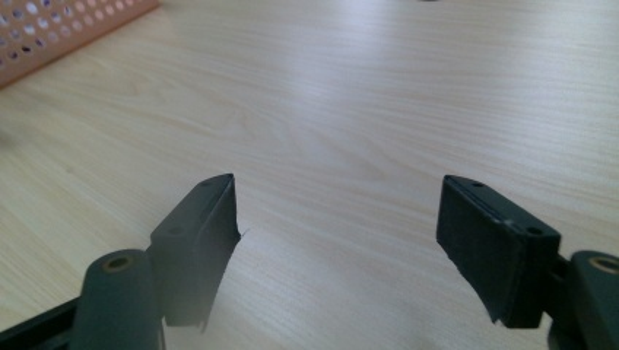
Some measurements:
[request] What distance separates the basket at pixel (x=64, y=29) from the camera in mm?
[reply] About 365 millimeters.
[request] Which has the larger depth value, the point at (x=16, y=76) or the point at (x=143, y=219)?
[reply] The point at (x=16, y=76), it's more distant.
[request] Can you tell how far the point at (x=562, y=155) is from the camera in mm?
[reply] About 179 millimeters from the camera.
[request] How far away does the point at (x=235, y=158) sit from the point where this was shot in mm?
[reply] Somewhere near 214 millimeters.
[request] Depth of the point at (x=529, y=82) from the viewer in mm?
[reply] That's 225 millimeters.
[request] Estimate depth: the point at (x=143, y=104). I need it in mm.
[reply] It's 276 millimeters away.
